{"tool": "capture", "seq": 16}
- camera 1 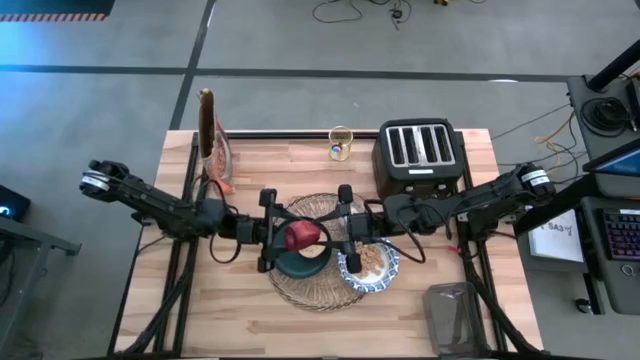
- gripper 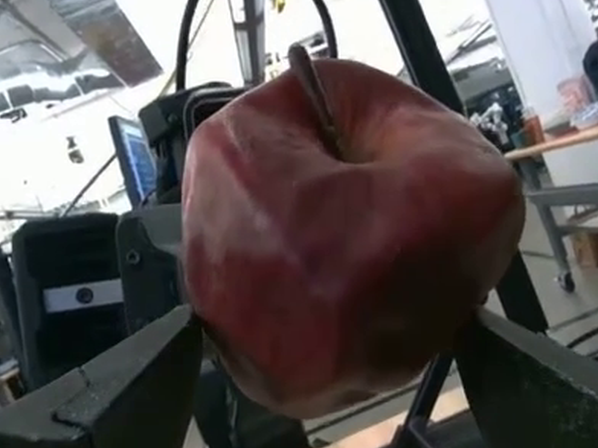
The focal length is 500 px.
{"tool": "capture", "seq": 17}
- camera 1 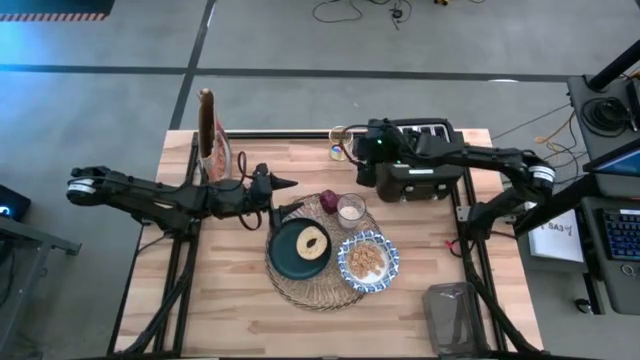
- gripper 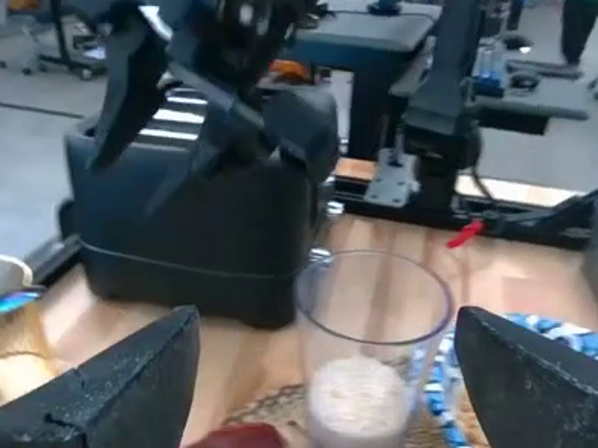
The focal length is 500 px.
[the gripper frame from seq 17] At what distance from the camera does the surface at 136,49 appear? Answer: Approximately 284 millimetres.
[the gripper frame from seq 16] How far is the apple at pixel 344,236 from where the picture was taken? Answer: Approximately 81 millimetres.
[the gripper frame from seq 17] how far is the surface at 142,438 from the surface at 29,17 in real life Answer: Approximately 5072 millimetres.
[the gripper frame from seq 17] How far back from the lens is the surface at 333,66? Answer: Approximately 976 millimetres.
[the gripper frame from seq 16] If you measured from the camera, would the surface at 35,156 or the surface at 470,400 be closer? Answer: The surface at 470,400.
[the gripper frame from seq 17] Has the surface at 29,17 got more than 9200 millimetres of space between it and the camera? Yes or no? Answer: No.
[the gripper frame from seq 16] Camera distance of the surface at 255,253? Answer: Approximately 85 millimetres.
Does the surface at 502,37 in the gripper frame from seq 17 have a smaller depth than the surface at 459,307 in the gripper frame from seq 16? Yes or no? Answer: No.
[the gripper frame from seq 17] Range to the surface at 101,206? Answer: Approximately 424 millimetres.
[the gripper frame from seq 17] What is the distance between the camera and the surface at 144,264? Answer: Approximately 441 millimetres.
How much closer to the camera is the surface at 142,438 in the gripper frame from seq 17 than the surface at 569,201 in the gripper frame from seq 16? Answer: 2911 millimetres.
